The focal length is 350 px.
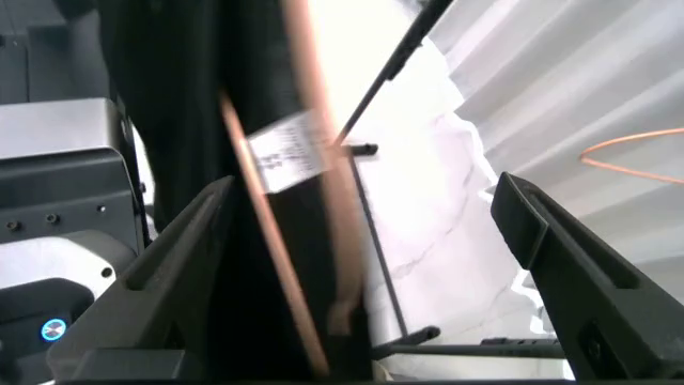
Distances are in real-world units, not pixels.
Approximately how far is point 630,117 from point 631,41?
0.223 metres

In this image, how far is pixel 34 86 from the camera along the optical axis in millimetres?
294

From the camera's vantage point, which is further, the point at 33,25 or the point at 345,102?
the point at 345,102

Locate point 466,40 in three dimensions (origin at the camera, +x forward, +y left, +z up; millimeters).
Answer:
(1577, -582, 693)

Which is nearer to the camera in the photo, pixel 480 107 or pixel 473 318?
pixel 473 318

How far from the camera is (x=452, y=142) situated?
1.571 metres

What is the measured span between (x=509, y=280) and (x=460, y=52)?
1.040 metres

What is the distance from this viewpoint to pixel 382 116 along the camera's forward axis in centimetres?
148.8

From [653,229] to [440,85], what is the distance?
102.2cm

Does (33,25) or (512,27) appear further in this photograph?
(512,27)

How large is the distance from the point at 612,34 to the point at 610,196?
0.508 metres

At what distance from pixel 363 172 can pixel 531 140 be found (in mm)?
679

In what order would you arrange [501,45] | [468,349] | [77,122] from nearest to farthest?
[77,122] < [468,349] < [501,45]

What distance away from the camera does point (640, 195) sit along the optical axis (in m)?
1.048

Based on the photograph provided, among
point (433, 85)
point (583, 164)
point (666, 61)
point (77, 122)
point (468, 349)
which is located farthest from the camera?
point (433, 85)

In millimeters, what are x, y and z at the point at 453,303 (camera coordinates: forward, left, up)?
(1265, -420, -409)

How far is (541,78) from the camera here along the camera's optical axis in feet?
4.243

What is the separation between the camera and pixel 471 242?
139.6cm

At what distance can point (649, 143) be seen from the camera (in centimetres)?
101.4

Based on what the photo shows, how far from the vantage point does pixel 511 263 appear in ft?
4.639

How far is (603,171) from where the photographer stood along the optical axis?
3.735ft

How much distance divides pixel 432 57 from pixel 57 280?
1794 millimetres

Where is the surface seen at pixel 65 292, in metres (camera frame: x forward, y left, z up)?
(0.260, 0.208, -0.077)
